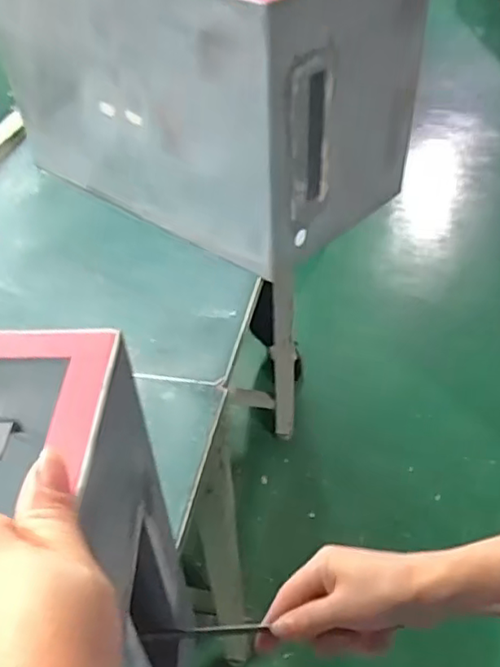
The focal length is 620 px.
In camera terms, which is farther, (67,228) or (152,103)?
(67,228)

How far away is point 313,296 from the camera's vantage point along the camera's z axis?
5.810 feet

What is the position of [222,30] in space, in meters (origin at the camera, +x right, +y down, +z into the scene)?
(-0.025, -0.289, 0.658)

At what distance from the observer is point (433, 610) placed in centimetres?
34.2

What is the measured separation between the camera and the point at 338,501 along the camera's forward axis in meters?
1.419

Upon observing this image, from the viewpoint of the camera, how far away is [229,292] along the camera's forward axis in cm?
80.1

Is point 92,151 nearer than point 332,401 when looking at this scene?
Yes

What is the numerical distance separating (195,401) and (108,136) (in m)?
0.443

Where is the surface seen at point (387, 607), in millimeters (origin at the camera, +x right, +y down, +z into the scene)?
(80, 159, 340)

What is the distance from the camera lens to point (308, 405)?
1521 mm

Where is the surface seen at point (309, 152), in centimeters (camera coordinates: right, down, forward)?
(7.3, -21.3, 78.9)

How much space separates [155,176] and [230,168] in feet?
0.476

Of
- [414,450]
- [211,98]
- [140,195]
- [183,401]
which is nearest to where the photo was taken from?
[183,401]

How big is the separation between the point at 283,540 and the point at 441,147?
1812 millimetres

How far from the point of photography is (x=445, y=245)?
217.8 centimetres

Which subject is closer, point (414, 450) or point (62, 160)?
point (62, 160)

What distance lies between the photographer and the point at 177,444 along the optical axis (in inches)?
24.99

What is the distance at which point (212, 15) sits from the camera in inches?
26.07

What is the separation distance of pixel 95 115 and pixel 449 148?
1.998m

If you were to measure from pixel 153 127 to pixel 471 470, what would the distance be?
1065 mm

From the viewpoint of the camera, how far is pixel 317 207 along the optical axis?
82.5 centimetres

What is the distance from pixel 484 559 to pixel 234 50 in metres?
0.539

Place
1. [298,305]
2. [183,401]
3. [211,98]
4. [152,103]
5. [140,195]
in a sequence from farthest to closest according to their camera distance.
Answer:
[298,305] > [140,195] > [152,103] > [211,98] > [183,401]
